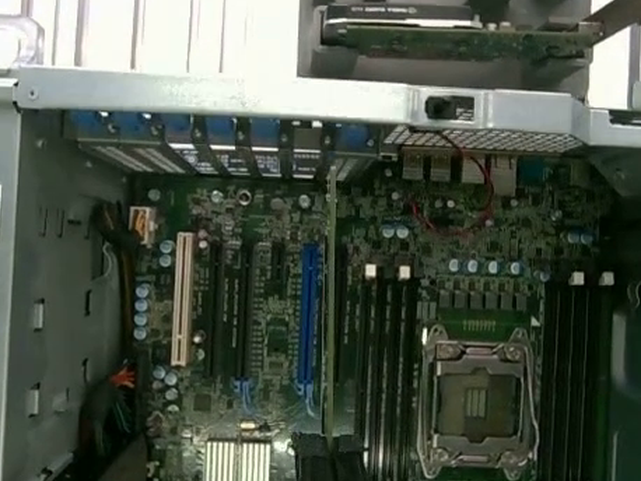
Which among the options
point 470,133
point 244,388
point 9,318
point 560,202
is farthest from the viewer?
point 560,202

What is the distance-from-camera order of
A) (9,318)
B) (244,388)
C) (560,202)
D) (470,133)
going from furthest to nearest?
(560,202) > (244,388) > (470,133) > (9,318)

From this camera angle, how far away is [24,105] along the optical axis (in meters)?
0.214

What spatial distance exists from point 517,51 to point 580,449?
266 millimetres

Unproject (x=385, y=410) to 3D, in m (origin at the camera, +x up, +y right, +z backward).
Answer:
(-0.113, 0.043, -0.367)

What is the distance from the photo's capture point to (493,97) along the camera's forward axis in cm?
22.4

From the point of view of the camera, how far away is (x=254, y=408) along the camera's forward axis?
363 millimetres

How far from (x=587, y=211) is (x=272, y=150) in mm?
235

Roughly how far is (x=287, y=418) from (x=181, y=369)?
0.078m

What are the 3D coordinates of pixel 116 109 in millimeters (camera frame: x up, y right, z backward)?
(52, -81, -216)

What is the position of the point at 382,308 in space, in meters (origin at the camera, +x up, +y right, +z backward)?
(-0.045, 0.041, -0.368)

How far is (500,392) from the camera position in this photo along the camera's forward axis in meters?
0.370

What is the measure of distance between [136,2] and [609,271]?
37.7 centimetres

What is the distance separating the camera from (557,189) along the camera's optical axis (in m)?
0.379

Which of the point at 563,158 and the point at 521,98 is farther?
the point at 563,158

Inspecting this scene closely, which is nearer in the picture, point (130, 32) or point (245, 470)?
point (245, 470)

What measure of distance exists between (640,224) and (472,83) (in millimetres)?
144

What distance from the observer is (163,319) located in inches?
14.22

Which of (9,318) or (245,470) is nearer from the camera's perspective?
(9,318)

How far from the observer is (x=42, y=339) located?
247 mm

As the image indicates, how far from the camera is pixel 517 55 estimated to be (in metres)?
0.353

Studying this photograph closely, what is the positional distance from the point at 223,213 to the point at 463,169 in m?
0.157

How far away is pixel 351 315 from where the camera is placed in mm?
368
